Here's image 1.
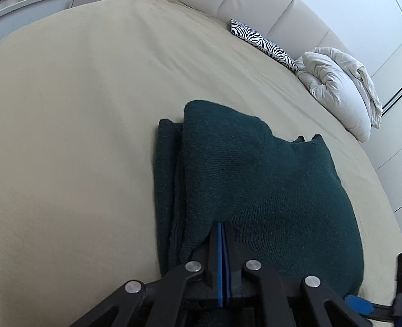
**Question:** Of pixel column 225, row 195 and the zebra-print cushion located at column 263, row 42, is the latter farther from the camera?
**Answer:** yes

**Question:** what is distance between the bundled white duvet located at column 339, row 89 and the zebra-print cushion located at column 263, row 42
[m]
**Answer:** 0.61 meters

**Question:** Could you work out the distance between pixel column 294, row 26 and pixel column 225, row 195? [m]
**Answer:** 1.79 meters

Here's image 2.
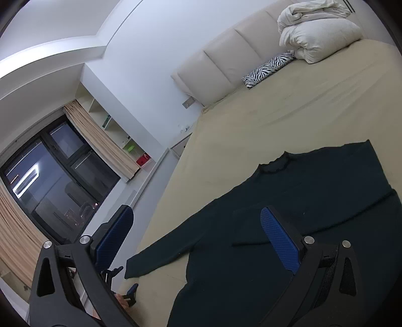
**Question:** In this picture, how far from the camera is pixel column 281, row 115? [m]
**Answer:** 0.68 meters

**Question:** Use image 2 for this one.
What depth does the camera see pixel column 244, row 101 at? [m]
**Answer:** 1.26 meters

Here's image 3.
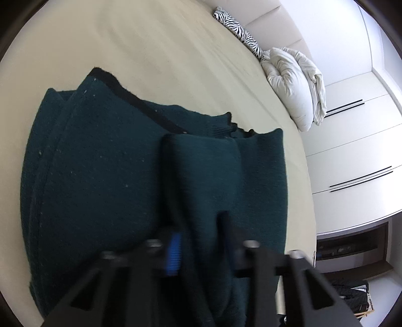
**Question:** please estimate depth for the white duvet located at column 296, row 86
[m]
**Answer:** 0.77 meters

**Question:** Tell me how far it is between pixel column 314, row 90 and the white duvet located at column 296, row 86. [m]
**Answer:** 0.22 meters

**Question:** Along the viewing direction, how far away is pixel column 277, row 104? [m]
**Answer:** 0.74 meters

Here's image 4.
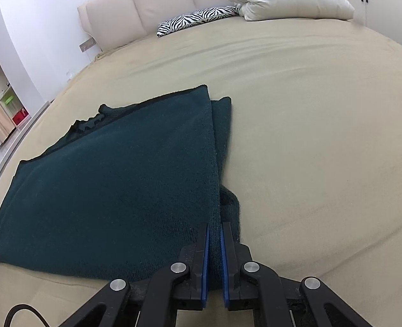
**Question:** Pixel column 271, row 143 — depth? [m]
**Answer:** 0.21 meters

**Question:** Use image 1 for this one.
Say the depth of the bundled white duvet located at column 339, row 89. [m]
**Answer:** 0.85 meters

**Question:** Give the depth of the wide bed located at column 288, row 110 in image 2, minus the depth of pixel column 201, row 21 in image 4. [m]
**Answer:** -0.45 meters

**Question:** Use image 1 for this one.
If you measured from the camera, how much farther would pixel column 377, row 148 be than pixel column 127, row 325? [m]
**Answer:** 1.39 meters

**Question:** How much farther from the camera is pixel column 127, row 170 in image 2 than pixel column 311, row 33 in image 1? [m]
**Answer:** 1.36 meters

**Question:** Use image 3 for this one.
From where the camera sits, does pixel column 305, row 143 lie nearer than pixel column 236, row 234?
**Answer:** no

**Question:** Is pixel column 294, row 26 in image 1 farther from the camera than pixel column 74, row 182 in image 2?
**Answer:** no

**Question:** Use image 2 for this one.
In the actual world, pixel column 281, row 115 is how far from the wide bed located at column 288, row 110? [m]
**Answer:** 0.05 meters

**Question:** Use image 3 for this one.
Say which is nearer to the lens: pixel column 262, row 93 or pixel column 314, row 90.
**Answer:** pixel column 262, row 93

